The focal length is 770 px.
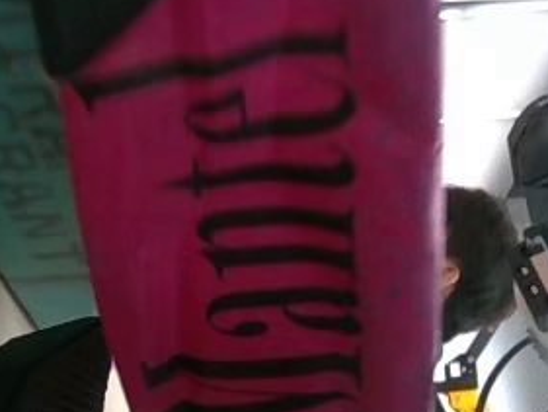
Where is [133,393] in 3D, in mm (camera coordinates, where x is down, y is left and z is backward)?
(17, 13, -69)

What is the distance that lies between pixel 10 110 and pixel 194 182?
0.05 m

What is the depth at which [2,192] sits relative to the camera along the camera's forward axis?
11.1cm

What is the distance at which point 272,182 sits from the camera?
0.06 m

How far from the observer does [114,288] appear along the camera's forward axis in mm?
66

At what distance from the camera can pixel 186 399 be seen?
66 mm

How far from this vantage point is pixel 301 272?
2.40 inches

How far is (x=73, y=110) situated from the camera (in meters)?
0.06

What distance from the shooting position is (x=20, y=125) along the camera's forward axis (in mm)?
101

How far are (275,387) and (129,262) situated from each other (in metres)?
0.02

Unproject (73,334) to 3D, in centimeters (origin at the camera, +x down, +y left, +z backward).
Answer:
(1.4, 2.2, -8.5)

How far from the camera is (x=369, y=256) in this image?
0.203ft

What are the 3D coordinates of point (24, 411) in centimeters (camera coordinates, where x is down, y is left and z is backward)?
(2.0, 2.4, -7.3)

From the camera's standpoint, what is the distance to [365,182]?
0.199 ft

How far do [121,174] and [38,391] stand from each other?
0.092 ft

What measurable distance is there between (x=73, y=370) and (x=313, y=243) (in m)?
0.04
